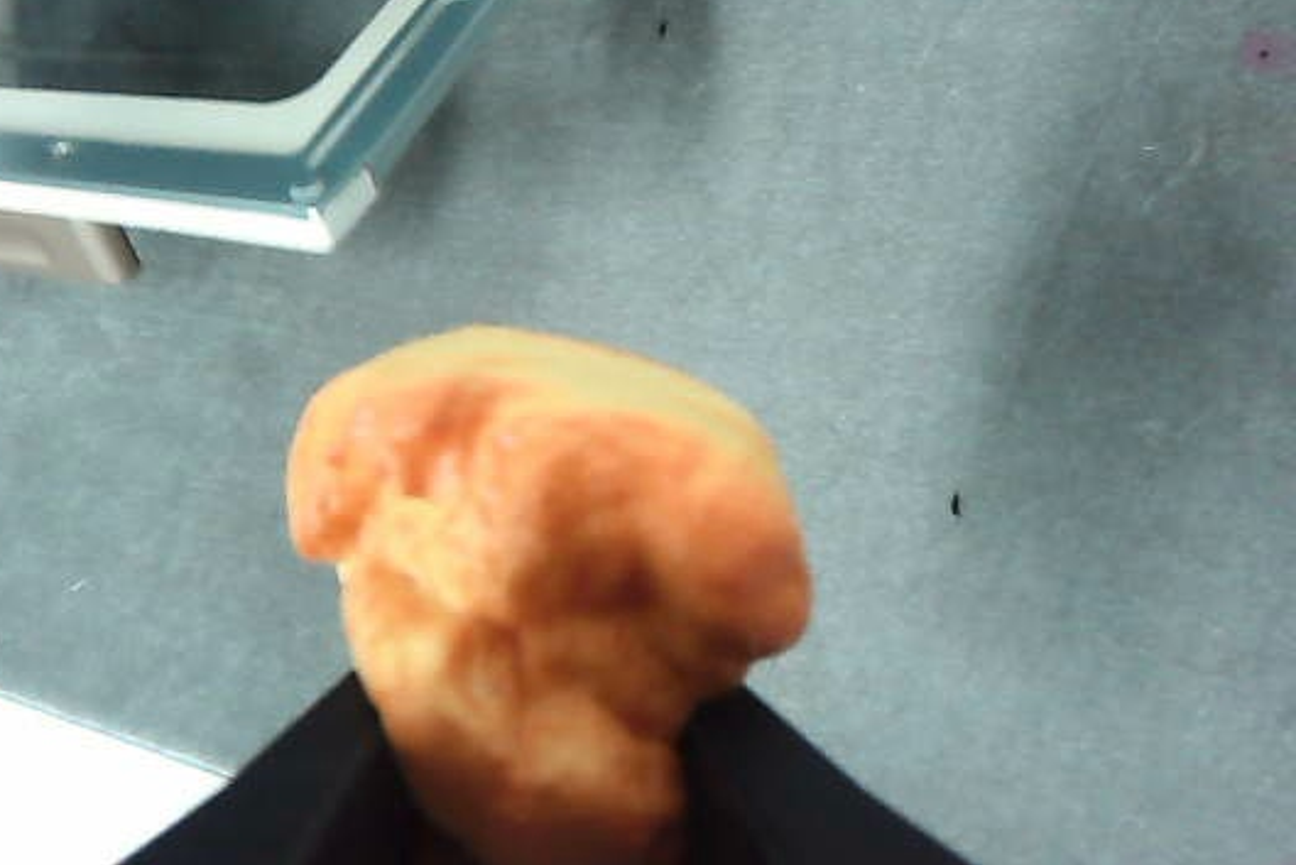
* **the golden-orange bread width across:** 4.0 centimetres
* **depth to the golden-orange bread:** 8.7 centimetres
